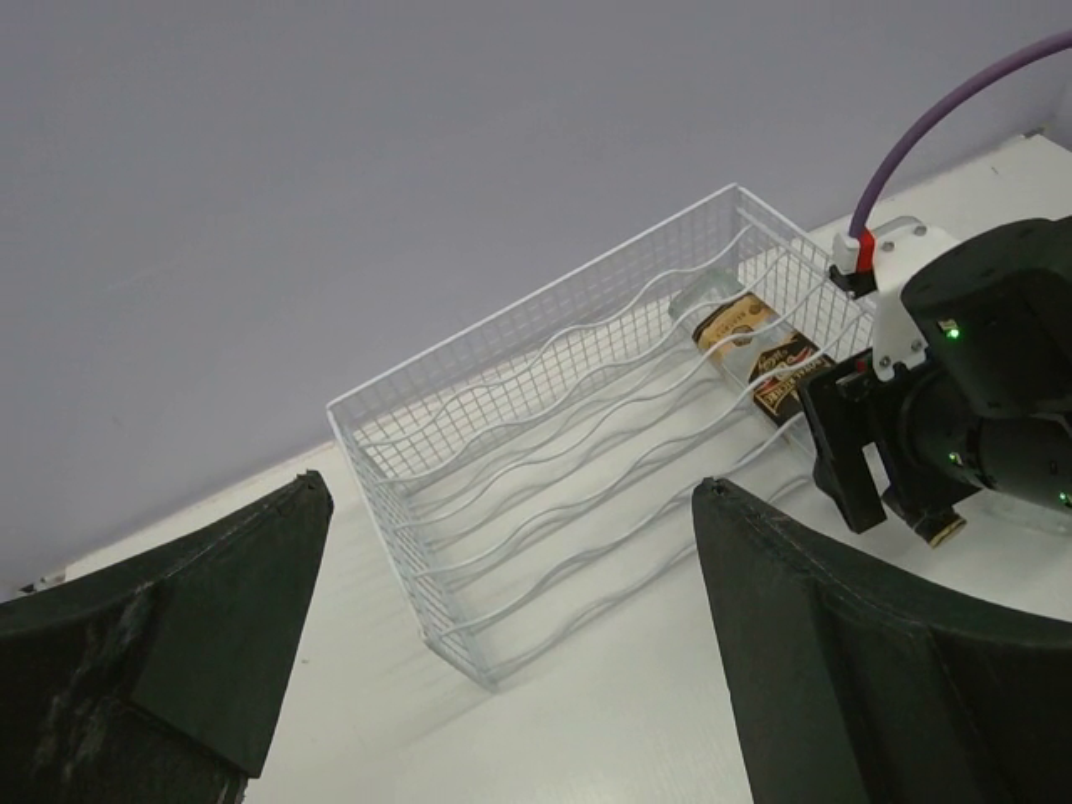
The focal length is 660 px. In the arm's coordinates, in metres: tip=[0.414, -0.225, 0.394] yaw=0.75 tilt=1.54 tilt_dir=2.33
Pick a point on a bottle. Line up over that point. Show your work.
Bottle: at (712, 317)
Spot straight below the gripper: (636, 771)
Error right in the picture ≈ 0.099 m
Error up in the picture ≈ 0.319 m
Picture right, in the arm's axes = (cos(yaw), sin(yaw)) = (cos(0.75), sin(0.75)) = (0.732, 0.682)
Picture up, in the arm's axes = (-sin(yaw), cos(yaw)) = (-0.682, 0.732)
Move = error right × picture right + error up × picture up = 0.099 × (0.732, 0.682) + 0.319 × (-0.682, 0.732) = (-0.145, 0.301) m
Target = tip + move = (0.414, -0.225) + (-0.145, 0.301) = (0.269, 0.076) m
Distance to move = √((-0.145)² + 0.301²) = 0.334 m
Lined up to begin with (within 0.02 m)? 0.334 ≥ 0.02, so no
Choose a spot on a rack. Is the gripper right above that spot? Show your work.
Rack: at (526, 456)
Spot straight below the gripper: (636, 771)
Error right in the picture ≈ -0.076 m
Error up in the picture ≈ 0.256 m
Picture right, in the arm's axes = (cos(yaw), sin(yaw)) = (cos(0.75), sin(0.75)) = (0.732, 0.682)
Picture up, in the arm's axes = (-sin(yaw), cos(yaw)) = (-0.682, 0.732)
Move = error right × picture right + error up × picture up = -0.076 × (0.732, 0.682) + 0.256 × (-0.682, 0.732) = (-0.230, 0.136) m
Target = tip + move = (0.414, -0.225) + (-0.230, 0.136) = (0.184, -0.089) m
Distance to move = √((-0.230)² + 0.136²) = 0.267 m
Lined up (within 0.02 m)? 0.267 ≥ 0.02, so no
